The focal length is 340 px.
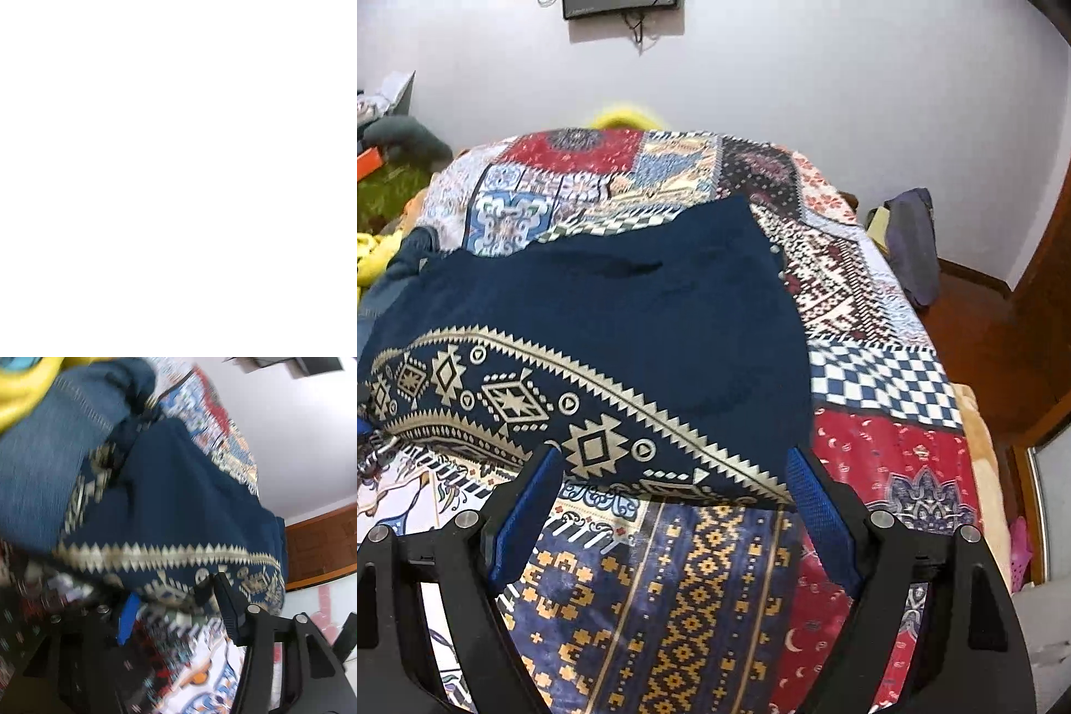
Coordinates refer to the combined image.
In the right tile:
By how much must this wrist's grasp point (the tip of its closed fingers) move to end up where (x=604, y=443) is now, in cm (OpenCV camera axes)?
(-4.3, 0.7, 4.3)

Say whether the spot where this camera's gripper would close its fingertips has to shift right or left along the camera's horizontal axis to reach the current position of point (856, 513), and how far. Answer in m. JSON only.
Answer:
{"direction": "right", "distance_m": 0.054}

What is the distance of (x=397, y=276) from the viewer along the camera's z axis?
303 mm

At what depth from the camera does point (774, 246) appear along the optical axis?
15.93 inches

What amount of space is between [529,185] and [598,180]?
109 mm

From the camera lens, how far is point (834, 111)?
36.96 inches

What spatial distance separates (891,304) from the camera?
36.4 centimetres

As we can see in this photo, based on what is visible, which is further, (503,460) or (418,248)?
(418,248)

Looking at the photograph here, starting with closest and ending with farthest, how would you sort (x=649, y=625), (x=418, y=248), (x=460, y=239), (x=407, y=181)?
(x=649, y=625) → (x=418, y=248) → (x=460, y=239) → (x=407, y=181)

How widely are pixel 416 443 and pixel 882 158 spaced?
1517mm

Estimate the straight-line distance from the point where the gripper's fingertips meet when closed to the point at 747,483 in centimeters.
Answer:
6.3

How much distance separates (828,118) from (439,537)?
1.388 meters

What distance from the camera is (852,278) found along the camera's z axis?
0.391 meters

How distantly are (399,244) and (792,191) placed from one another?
634mm

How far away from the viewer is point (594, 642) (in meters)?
0.119

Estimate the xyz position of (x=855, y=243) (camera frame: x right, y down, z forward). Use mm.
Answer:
(210, -164, 447)

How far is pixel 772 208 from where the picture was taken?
0.441 meters

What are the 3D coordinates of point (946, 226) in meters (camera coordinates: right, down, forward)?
(1.110, -0.604, 1.227)

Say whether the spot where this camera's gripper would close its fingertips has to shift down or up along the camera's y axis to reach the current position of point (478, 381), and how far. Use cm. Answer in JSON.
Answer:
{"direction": "up", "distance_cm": 2.5}

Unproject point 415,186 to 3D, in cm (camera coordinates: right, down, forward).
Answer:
(-128.3, -78.1, 91.2)

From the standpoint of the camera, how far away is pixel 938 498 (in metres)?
0.187

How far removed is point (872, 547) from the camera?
0.069 metres

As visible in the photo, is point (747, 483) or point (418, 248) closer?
point (747, 483)

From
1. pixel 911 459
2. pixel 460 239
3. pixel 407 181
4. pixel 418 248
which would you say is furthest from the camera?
pixel 407 181

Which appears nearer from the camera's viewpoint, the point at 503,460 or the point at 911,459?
the point at 503,460

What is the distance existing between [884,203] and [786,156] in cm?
91.0

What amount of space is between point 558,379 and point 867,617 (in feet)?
0.564
